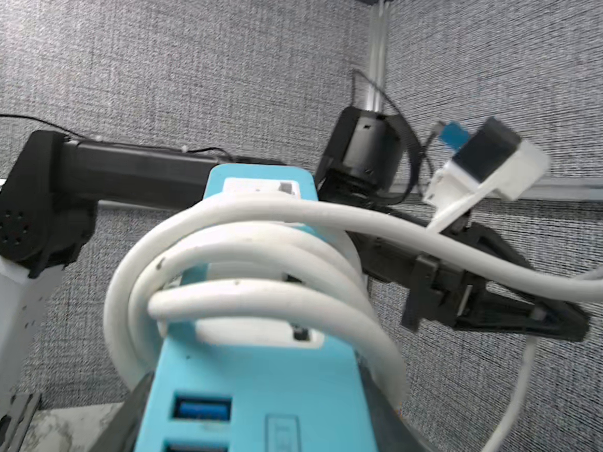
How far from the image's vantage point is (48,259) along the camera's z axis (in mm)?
339

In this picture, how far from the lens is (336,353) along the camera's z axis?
3.56 inches

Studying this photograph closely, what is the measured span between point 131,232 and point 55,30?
441 millimetres

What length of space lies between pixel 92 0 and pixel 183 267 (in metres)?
0.878

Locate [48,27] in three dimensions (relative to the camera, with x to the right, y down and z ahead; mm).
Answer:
(-542, -396, 652)

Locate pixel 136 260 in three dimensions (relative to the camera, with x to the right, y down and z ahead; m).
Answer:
(-0.045, 0.009, 0.090)

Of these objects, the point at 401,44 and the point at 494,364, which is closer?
the point at 494,364

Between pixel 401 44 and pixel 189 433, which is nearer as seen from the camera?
pixel 189 433

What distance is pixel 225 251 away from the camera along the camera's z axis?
0.088 m

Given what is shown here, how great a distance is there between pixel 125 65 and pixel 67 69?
121mm

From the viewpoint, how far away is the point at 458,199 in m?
0.256

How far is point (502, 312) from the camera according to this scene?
0.268 m

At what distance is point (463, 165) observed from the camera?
24.4cm

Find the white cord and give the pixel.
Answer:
(256, 228)

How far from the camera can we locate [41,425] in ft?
2.038

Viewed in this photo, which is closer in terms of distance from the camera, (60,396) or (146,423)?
(146,423)

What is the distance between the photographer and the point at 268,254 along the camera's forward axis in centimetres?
8.9

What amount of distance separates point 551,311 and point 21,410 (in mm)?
858
